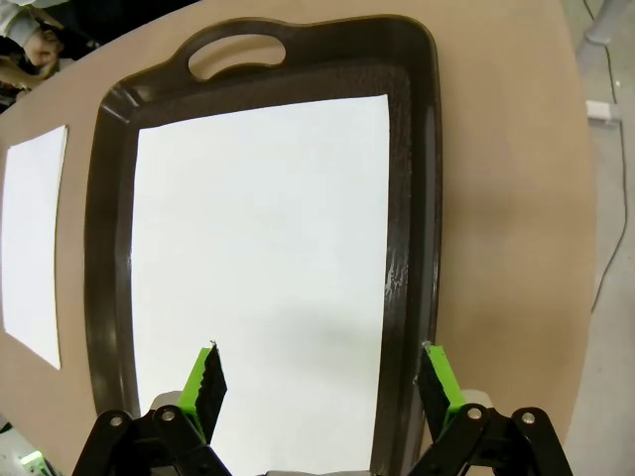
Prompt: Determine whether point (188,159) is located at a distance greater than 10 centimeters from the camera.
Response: Yes.

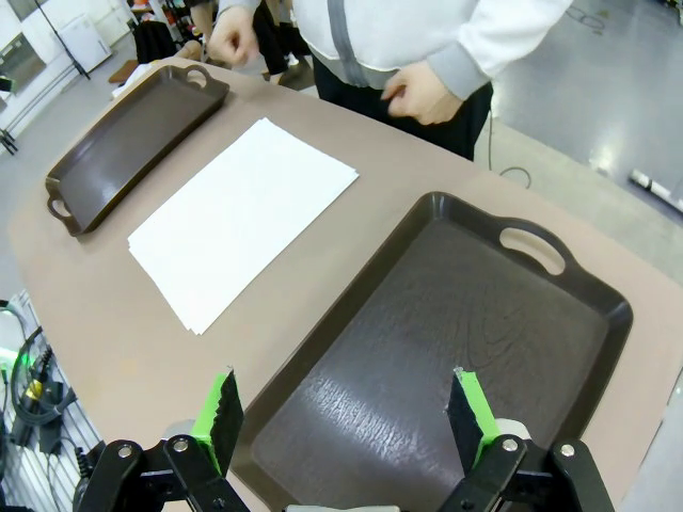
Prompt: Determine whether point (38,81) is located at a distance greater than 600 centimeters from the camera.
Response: No.

